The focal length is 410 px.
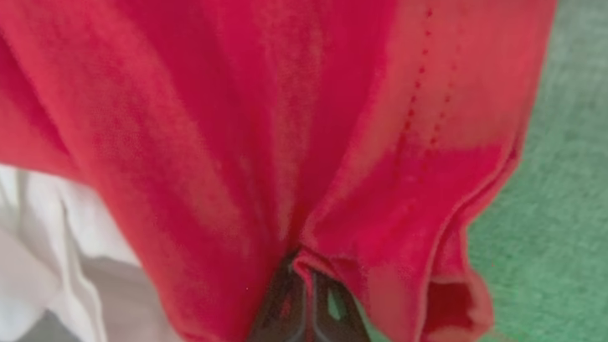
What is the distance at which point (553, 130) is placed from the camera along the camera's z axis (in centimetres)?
7.5

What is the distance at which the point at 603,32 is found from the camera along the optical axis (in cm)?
6.8

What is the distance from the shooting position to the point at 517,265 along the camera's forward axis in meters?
0.084

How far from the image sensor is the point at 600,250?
79mm

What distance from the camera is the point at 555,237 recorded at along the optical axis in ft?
0.265

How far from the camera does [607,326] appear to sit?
0.269 ft

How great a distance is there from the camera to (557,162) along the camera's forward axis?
0.077m

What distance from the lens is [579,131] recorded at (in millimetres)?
75

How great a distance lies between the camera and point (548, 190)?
7.9 centimetres
